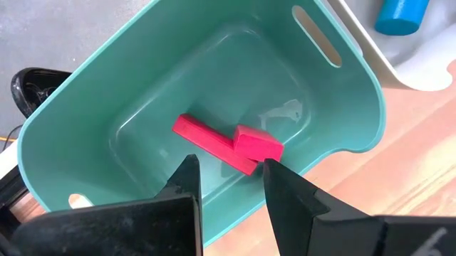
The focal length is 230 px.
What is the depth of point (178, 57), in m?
0.20
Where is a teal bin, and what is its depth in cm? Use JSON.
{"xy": [342, 92], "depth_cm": 15.9}
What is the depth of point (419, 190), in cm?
21.0
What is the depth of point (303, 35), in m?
0.16
